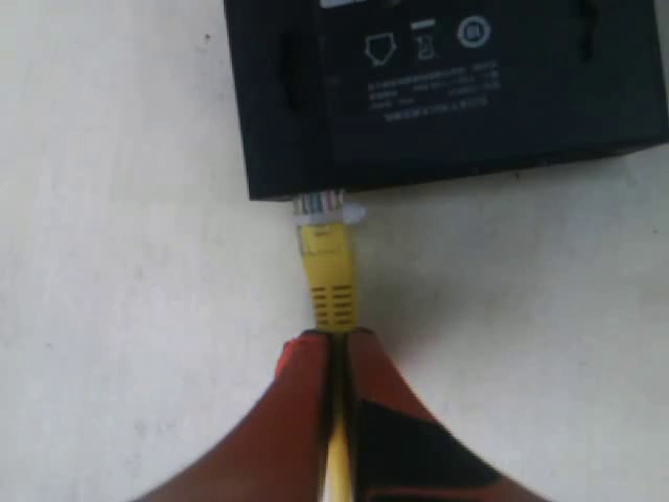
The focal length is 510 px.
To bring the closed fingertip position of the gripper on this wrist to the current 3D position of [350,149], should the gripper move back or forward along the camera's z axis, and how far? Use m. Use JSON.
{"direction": "back", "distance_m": 0.018}

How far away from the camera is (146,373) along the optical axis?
139mm

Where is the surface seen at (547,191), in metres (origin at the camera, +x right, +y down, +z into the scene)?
(0.049, -0.008, 0.119)

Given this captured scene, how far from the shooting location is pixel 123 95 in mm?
140

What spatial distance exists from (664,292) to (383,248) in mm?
63

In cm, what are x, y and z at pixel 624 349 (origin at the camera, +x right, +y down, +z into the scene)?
(6.5, 2.7, 11.7)

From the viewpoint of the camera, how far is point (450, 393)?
0.124m

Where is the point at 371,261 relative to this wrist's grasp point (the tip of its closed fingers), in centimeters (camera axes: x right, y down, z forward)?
(0.8, -2.3, 0.7)

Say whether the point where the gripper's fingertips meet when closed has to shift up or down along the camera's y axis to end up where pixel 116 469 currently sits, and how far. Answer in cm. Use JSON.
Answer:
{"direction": "down", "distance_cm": 3.4}

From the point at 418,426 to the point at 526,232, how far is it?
0.199 feet

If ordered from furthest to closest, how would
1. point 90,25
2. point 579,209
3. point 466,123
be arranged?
point 90,25, point 579,209, point 466,123

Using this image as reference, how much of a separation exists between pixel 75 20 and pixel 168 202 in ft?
0.186

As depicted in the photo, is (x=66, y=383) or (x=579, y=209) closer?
(x=579, y=209)

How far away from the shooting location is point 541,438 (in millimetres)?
120

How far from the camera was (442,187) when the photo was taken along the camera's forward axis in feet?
0.405

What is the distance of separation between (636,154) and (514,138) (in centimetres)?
3.9

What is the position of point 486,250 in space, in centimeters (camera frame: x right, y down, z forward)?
(3.6, 0.5, 12.2)

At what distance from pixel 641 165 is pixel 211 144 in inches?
4.03

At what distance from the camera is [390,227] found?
0.413 ft

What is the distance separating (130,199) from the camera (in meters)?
0.139

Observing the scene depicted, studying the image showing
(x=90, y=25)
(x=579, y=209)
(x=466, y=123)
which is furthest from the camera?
(x=90, y=25)

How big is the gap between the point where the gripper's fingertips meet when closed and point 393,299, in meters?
0.020

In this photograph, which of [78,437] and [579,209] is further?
[78,437]

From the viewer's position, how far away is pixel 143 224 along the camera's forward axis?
0.139 metres

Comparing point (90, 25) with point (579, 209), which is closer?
point (579, 209)

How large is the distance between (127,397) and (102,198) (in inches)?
2.15

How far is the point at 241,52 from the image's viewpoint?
106mm
